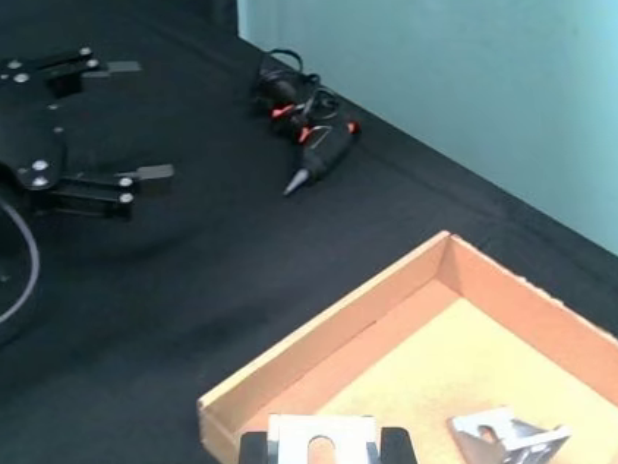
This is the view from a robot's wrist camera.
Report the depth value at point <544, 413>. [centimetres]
33.0 centimetres or so.

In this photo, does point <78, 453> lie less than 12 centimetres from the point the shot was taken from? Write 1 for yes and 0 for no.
0

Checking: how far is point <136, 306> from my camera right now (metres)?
The camera is 0.358 metres from point <136, 306>.

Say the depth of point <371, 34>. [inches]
It's roughly 35.4 inches from the lens.

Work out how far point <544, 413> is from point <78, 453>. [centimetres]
Approximately 25.5 centimetres.

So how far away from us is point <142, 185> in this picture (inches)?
It's roughly 11.9 inches from the lens.

